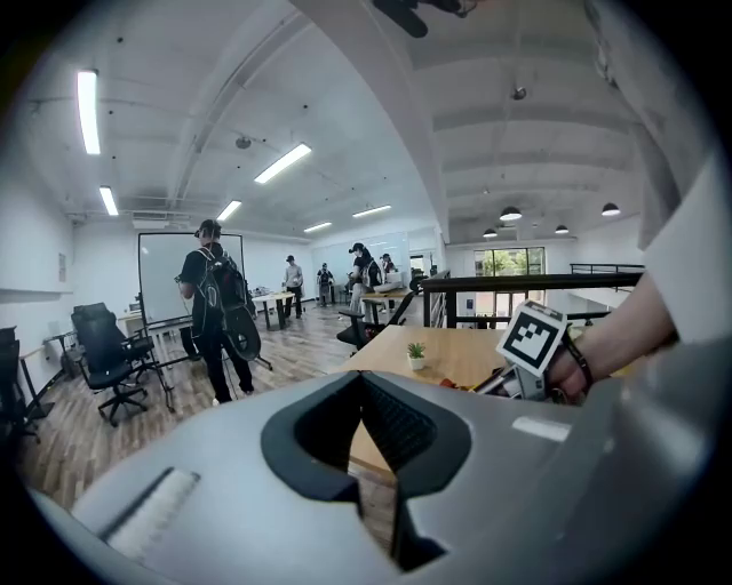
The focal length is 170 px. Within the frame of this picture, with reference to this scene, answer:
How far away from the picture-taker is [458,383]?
426 millimetres

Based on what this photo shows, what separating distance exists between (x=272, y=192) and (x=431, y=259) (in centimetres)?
543.2

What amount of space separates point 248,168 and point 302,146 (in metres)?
2.267

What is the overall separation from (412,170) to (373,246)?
8.657 ft

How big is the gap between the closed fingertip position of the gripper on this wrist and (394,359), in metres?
0.566

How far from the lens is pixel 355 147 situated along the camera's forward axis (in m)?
2.970

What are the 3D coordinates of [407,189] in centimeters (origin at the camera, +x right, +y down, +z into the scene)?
(141.9, -322.6, 491.2)

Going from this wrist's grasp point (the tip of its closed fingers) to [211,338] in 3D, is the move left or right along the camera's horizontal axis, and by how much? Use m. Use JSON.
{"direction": "left", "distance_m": 1.218}

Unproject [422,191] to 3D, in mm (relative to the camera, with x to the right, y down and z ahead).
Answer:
(1967, -3284, 5065)

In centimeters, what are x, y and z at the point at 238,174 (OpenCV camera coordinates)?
(-288.6, -271.7, 304.0)

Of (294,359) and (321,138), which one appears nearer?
(294,359)

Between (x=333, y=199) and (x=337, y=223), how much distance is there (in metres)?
0.911

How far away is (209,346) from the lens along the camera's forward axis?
3.551ft

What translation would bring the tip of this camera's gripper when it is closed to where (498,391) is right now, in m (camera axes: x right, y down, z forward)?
(0.165, 0.076, 0.059)

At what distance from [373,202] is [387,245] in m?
1.629

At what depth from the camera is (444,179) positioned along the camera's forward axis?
413.7 cm

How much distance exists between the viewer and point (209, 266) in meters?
1.063

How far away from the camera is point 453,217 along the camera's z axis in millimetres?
6672

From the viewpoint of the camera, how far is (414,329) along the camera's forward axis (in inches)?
36.55

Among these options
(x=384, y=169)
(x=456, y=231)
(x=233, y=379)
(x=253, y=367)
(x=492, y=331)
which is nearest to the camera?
(x=492, y=331)

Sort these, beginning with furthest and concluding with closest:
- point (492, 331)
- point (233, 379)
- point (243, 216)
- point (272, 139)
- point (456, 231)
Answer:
point (456, 231)
point (243, 216)
point (272, 139)
point (233, 379)
point (492, 331)

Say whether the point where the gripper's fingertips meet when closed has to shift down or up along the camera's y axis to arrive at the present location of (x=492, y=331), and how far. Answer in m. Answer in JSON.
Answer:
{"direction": "down", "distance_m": 0.156}

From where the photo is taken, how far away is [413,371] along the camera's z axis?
527mm

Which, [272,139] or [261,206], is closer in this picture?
[272,139]

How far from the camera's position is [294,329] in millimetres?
3649

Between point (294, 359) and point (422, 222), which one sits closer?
point (294, 359)

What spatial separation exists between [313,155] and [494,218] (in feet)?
22.812
